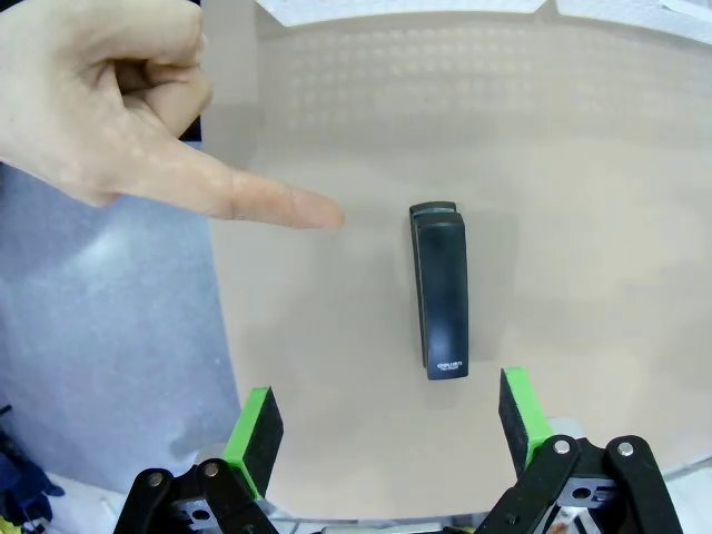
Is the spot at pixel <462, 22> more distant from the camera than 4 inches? yes
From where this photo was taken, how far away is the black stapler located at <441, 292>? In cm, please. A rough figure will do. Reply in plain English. The black stapler located at <441, 292> sits 23 centimetres from the camera.
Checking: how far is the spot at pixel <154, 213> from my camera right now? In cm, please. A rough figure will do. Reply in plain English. The z-distance from the camera to the spot at pixel <154, 213> is 124 centimetres.
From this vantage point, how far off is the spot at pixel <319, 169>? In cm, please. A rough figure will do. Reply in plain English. In this image, the depth of the spot at pixel <319, 169> is roughly 28 centimetres.
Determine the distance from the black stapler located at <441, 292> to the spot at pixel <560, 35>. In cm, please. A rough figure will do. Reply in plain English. Going straight from the black stapler located at <441, 292> to the spot at pixel <560, 35> covers 22 centimetres.
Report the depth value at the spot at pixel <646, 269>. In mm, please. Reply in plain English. The spot at pixel <646, 269> has a depth from the camera of 269 millimetres.
